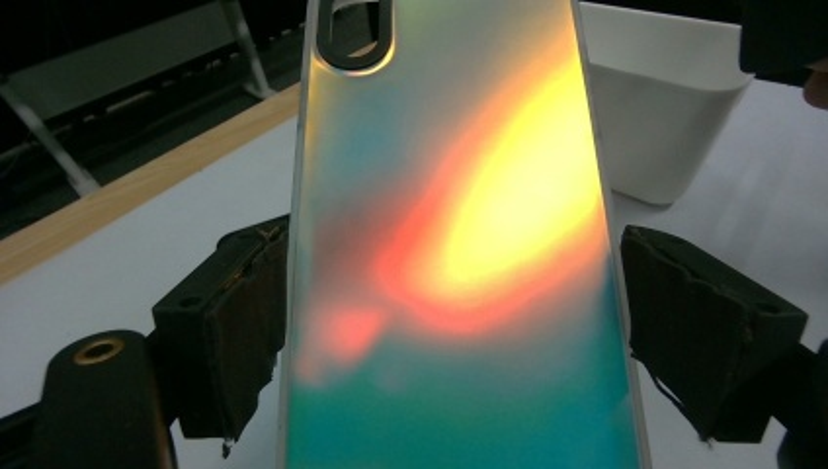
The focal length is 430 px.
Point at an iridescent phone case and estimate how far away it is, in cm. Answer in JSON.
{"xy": [455, 362], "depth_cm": 7.9}
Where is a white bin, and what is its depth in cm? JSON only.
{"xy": [668, 81], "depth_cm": 24.1}
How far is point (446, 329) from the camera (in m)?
0.079
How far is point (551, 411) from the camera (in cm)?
7.8
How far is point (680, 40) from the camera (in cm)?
30.4
